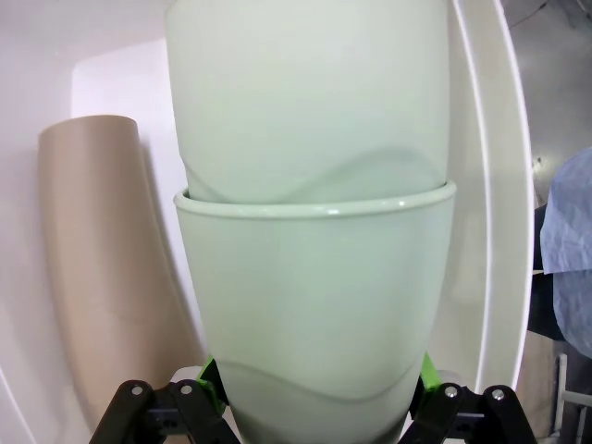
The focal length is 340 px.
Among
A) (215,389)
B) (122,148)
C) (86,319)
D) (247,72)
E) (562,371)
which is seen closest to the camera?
(247,72)

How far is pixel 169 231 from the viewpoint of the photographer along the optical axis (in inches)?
8.04

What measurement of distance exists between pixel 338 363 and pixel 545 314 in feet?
2.326

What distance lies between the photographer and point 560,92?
1666 millimetres

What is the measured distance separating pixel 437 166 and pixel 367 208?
2.2 centimetres

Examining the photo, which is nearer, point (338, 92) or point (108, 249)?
point (338, 92)

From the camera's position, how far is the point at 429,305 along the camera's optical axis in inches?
3.07

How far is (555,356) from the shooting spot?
1.338 meters

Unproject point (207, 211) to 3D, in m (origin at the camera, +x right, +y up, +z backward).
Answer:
(-0.017, 0.005, -0.063)

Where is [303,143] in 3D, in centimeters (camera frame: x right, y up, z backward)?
(0.1, 1.6, -5.6)

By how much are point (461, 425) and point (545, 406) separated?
2007 mm

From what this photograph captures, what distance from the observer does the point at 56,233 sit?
132 millimetres

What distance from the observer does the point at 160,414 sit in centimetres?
8.6

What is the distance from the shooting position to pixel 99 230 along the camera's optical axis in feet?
0.452

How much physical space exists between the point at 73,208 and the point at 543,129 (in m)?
2.280

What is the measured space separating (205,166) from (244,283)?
24 mm

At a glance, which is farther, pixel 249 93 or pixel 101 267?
pixel 101 267

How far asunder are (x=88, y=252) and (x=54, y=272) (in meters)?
0.027

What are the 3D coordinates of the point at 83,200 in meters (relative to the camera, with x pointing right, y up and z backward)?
(-0.102, 0.016, -0.135)

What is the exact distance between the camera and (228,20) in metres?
0.050

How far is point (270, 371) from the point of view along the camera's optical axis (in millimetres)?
72

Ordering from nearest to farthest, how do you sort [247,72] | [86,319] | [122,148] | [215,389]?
[247,72] → [215,389] → [86,319] → [122,148]
